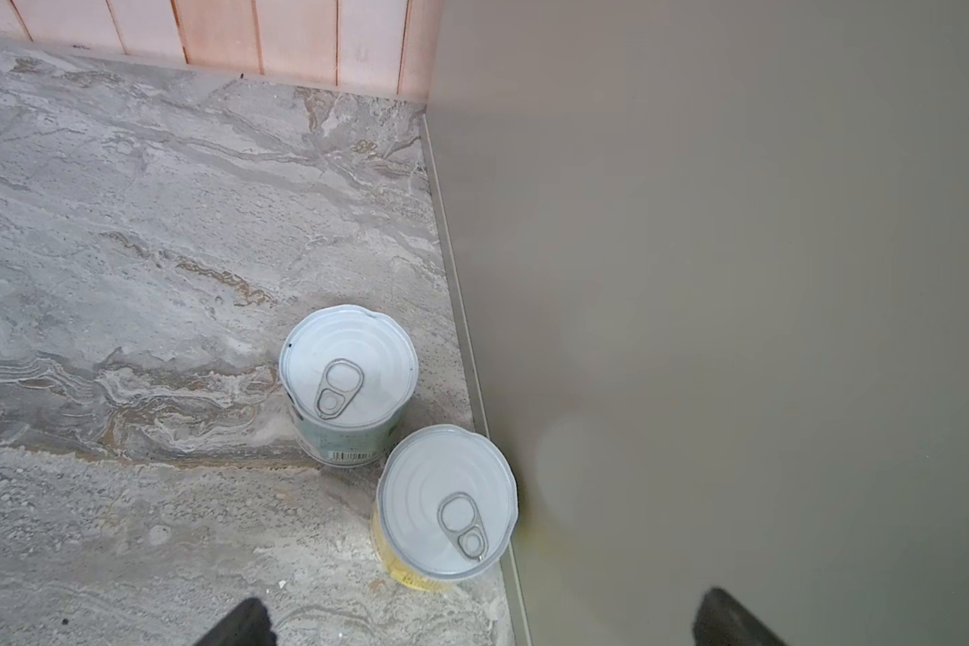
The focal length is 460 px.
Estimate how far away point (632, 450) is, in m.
0.17
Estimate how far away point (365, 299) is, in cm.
35.1
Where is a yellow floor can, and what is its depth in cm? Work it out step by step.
Location: (443, 517)
Edges: (376, 488), (511, 532)
Size in the image = √((511 - 376)² + (532 - 488)²) = 142 px
Physical size ≈ 7.3 cm
Distance from the camera = focal length · physical size / size in the image = 460 · 7.3 / 142 = 23.6 cm
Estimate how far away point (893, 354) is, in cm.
9.2
